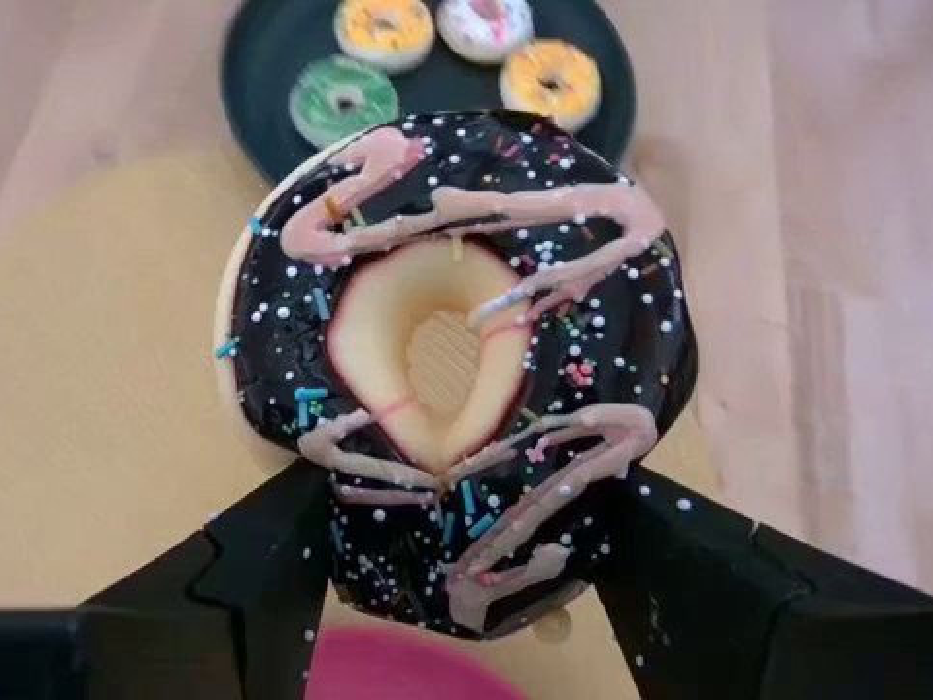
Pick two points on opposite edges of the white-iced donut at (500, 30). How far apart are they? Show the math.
Actual span ≈ 4.6 cm
Opposite edges: (440, 32), (531, 32)
Apparent span = 531 − 440 = 91 px
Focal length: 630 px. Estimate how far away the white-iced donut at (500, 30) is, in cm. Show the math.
Depth = focal length × actual span ÷ apparent span = 630 × 4.6 ÷ 91 = 31.8 cm
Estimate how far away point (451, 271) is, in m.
0.094
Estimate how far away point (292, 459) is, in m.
0.098
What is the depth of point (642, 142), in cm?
31.8
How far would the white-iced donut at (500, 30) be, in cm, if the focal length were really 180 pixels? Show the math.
Depth = focal length × actual span ÷ apparent span = 180 × 4.6 ÷ 91 = 9.1 cm
